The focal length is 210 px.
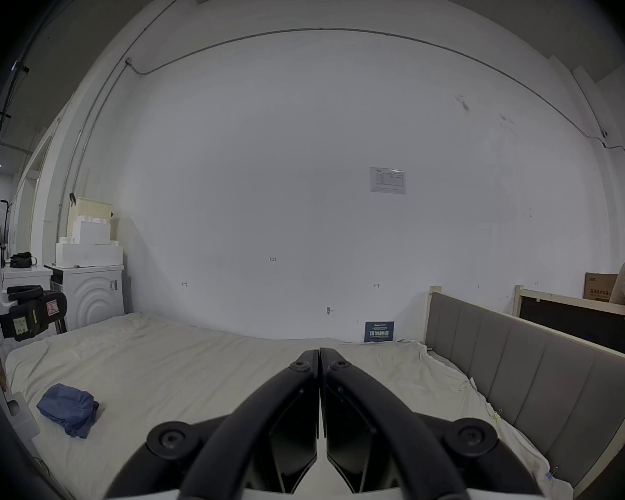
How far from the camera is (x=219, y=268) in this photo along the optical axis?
1241mm

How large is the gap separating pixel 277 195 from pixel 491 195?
1489 mm

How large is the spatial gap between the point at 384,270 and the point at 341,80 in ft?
4.59

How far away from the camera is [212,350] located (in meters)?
0.88

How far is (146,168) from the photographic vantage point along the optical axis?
1.33 meters

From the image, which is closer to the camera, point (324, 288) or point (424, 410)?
point (424, 410)

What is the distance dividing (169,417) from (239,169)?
1322 millimetres

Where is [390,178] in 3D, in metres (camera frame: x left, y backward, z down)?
(-0.472, -1.186, -0.439)

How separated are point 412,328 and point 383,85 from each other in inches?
67.75

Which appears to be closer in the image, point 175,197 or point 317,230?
point 317,230

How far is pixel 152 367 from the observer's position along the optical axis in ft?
1.97

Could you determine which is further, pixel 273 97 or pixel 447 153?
pixel 273 97

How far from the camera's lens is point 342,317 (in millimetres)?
1172

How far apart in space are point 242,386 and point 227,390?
0.186 ft

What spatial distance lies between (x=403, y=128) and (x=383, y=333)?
52.66 inches

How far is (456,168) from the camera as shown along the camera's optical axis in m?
1.15

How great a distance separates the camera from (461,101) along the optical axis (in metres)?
1.17

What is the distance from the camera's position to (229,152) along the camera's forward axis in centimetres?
126.7

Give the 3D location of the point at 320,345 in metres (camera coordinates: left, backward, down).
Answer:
(-0.039, -1.046, 0.508)

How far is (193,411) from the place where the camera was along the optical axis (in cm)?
43.8

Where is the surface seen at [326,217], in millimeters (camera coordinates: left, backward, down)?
(-81, -1205, -190)
